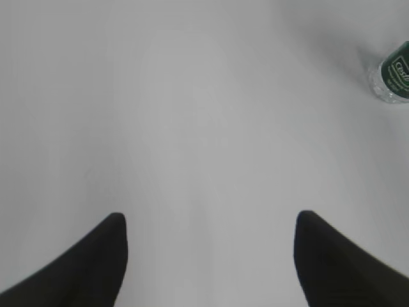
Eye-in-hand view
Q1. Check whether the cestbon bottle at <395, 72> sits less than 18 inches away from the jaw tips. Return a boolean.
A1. True

